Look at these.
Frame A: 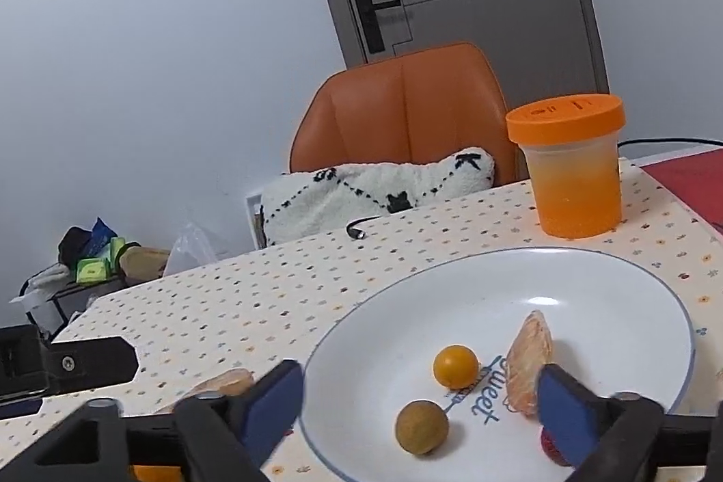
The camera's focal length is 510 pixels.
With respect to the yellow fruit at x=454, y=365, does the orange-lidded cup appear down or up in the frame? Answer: Up.
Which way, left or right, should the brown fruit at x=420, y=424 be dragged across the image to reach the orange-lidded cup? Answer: Right.
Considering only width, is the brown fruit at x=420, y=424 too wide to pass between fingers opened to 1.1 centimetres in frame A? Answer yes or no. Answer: Yes.
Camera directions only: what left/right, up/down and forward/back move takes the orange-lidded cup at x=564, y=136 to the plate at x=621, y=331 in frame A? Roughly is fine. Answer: Right: 0 centimetres, down: 13 centimetres, back: 11 centimetres.
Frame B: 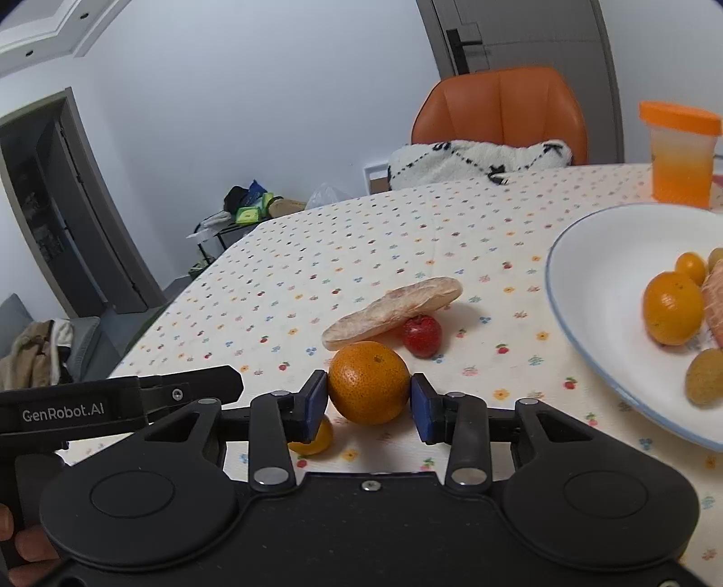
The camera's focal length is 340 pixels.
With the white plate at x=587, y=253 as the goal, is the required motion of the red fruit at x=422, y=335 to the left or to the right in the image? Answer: Right.
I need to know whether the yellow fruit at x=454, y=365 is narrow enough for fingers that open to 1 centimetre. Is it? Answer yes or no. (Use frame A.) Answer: No.
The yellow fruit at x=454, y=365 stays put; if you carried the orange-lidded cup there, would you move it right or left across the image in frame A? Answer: Left.
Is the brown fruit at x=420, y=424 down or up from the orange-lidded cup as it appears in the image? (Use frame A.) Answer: Down.
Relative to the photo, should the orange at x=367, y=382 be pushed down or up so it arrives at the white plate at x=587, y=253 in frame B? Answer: Up.
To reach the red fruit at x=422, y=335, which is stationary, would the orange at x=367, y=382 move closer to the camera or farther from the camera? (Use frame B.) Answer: Farther.
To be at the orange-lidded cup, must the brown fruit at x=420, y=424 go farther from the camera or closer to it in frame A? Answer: Farther.
